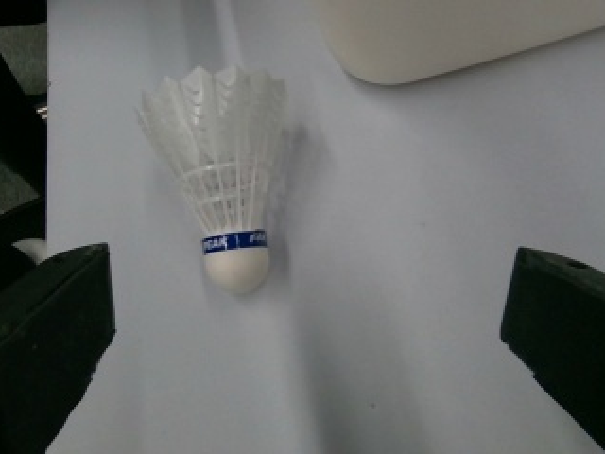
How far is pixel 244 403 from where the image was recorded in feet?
0.513

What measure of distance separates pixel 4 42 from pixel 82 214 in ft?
5.026

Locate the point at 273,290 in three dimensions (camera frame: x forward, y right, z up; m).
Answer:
(0.171, -0.012, -0.026)

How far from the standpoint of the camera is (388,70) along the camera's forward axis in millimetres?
182

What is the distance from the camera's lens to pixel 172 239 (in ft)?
0.614

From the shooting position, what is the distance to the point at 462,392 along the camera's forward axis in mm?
148

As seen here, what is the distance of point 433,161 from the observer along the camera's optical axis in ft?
0.601

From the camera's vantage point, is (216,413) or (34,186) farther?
(34,186)

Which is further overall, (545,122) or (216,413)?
(545,122)

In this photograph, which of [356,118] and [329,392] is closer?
[329,392]

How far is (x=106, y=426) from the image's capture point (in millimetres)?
160

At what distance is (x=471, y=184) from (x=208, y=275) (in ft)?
0.386

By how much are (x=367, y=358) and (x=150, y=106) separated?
0.424 ft

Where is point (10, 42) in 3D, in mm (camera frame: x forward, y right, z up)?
(1284, -977, 618)

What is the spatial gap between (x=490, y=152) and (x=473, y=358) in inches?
3.39

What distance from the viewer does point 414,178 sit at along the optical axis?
0.595 feet

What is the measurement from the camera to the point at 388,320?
0.161 metres

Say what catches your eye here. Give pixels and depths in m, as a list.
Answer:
- shuttlecock (229, 199): 0.159 m
